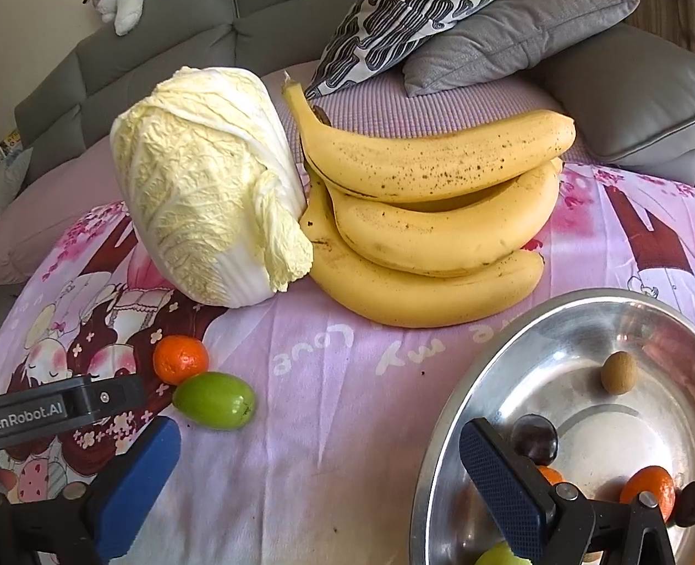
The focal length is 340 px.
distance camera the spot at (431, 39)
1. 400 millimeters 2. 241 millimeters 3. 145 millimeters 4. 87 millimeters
1
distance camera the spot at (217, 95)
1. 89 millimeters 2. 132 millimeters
2
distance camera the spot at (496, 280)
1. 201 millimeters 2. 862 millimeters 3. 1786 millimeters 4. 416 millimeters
1
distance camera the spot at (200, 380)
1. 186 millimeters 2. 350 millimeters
1
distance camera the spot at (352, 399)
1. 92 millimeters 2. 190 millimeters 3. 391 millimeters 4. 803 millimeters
2
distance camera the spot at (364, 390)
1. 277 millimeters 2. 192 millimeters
2
